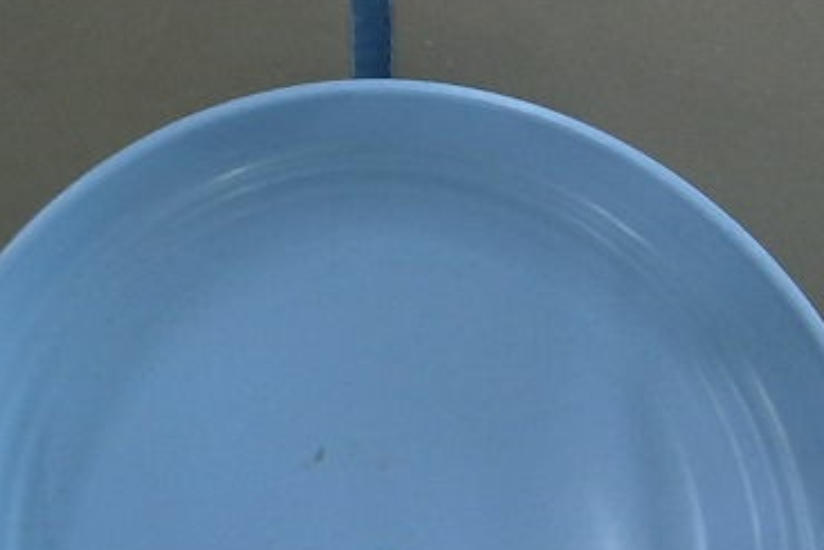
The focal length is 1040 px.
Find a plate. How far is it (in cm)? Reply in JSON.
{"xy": [342, 322], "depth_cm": 23.1}
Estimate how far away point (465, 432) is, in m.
0.226
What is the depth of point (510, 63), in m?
0.239
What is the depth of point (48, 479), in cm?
22.9
